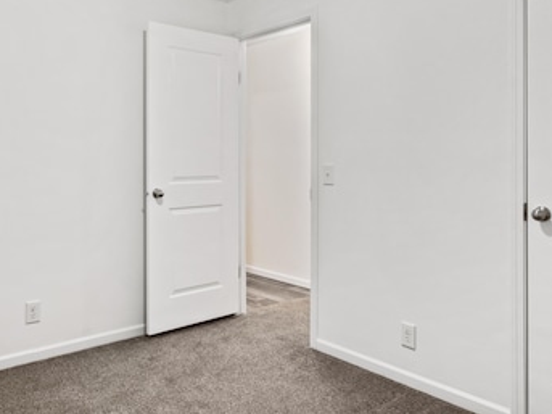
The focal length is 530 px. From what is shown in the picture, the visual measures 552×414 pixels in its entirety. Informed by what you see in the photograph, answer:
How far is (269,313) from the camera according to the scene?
4.07 metres

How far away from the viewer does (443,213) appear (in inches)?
103

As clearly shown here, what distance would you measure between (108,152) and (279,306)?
1.86m

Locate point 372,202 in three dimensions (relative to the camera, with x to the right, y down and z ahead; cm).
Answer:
(52, -3, 293)

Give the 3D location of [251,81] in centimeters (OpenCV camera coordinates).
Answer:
(-25, -129, 531)

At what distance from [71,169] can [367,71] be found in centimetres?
183

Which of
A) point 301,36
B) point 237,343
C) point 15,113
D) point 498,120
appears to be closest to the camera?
point 498,120

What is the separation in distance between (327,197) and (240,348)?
107 centimetres

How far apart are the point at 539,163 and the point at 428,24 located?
86 centimetres

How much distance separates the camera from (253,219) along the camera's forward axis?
545cm

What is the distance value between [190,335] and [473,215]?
77.0 inches

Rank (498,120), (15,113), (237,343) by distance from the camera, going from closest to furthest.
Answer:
(498,120), (15,113), (237,343)

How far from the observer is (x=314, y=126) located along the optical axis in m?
3.21

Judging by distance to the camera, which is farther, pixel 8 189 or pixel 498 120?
pixel 8 189

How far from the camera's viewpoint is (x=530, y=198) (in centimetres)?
233

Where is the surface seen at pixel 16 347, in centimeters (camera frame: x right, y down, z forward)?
(-148, 79, 297)

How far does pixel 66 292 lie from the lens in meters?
3.15

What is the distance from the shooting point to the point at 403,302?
2.84 meters

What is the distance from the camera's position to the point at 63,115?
303cm

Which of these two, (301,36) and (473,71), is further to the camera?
(301,36)

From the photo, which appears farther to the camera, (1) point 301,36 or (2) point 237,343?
(1) point 301,36

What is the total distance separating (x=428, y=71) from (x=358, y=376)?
1639mm

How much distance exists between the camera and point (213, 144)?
3667 mm
